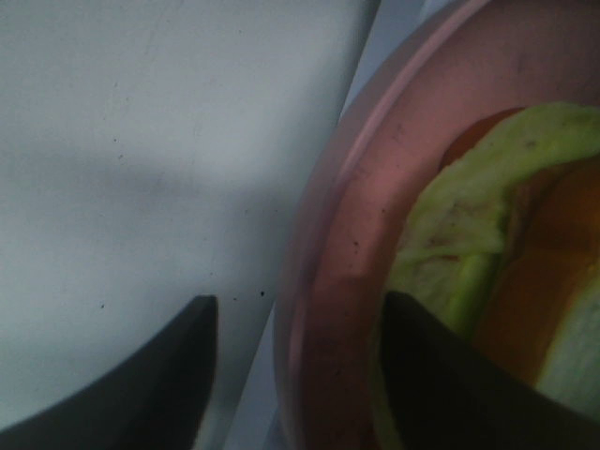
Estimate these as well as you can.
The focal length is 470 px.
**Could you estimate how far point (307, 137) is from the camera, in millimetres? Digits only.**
199

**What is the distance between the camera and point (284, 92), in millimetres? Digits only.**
190

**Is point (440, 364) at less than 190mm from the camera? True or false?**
true

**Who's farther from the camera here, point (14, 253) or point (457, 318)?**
point (14, 253)

